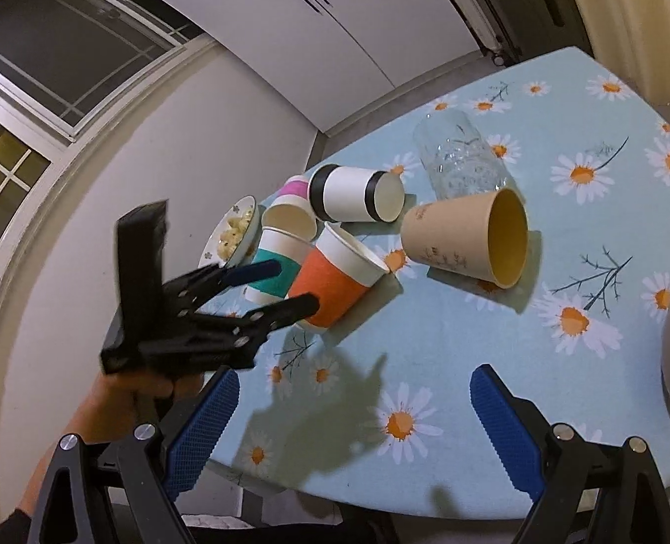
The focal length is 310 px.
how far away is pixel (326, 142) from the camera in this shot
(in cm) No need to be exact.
around 169 centimetres
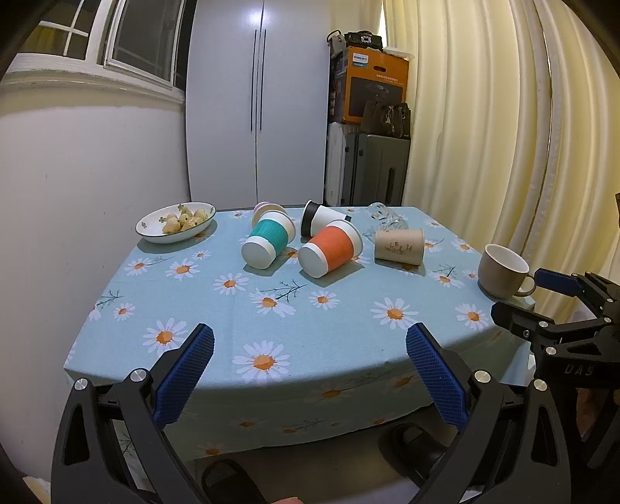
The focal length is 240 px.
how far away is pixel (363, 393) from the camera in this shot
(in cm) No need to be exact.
around 27 centimetres
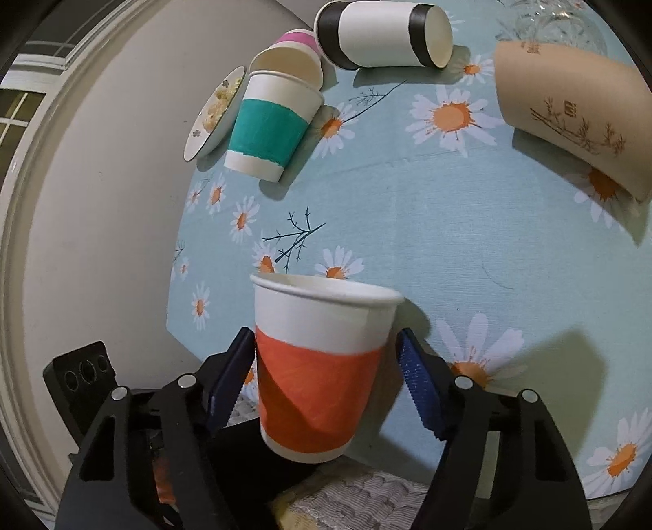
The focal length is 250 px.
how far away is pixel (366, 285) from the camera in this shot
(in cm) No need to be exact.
around 14 centimetres
